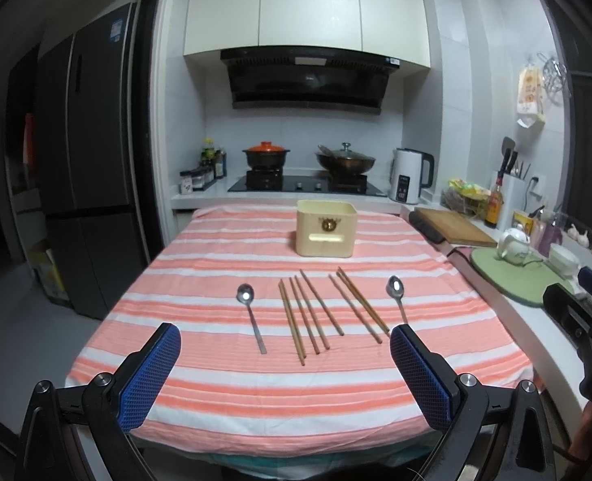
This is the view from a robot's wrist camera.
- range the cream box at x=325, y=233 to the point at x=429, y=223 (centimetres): 41.5
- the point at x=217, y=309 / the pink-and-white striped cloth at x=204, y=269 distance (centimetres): 16.2
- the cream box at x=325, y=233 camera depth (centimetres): 65.6
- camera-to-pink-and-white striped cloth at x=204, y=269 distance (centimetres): 59.5
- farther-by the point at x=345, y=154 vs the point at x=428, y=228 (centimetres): 39.1
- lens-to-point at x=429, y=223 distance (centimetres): 78.9
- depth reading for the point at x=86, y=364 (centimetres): 27.6
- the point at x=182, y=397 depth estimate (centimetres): 27.3
